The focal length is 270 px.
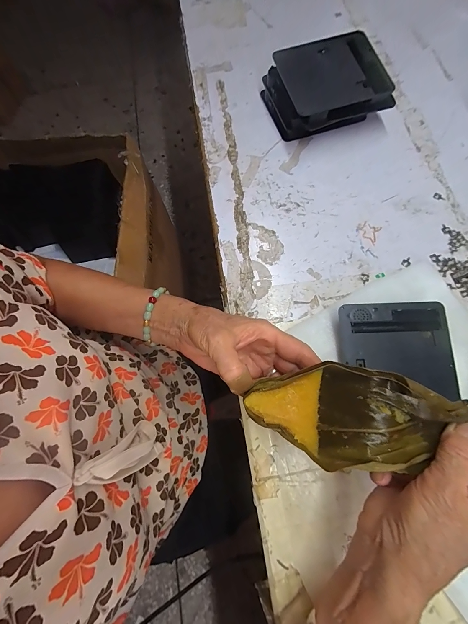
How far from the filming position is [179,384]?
1.281 feet

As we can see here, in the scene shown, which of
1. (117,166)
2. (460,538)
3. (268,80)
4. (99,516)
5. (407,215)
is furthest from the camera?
(117,166)

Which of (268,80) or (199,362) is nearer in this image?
(199,362)

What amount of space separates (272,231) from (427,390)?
0.243 m

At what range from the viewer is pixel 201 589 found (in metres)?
0.864

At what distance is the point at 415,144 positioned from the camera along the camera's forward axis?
392 mm

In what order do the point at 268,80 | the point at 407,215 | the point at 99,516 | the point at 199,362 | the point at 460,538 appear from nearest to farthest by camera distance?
the point at 460,538
the point at 99,516
the point at 199,362
the point at 407,215
the point at 268,80

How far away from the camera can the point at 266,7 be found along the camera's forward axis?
0.499 meters

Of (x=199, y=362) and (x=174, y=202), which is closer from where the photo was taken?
(x=199, y=362)

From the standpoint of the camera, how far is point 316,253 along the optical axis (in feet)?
1.123

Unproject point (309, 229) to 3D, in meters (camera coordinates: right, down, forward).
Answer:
(0.099, -0.108, 0.355)

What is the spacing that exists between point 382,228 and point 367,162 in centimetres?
10.9

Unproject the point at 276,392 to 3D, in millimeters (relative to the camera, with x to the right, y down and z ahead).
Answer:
(32, 61, 206)

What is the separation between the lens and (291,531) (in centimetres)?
25.2

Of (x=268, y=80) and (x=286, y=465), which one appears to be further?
(x=268, y=80)

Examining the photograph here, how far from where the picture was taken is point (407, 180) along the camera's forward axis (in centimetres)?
37.3

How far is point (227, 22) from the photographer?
494 mm

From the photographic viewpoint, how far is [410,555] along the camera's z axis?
167 millimetres

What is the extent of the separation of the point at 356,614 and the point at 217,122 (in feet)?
1.809

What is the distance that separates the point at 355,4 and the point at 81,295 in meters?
0.695

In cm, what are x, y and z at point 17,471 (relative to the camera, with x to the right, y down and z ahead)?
(-12.3, 9.1, 15.5)

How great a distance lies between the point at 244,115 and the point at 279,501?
19.99 inches

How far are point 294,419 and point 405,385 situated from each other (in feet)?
0.270
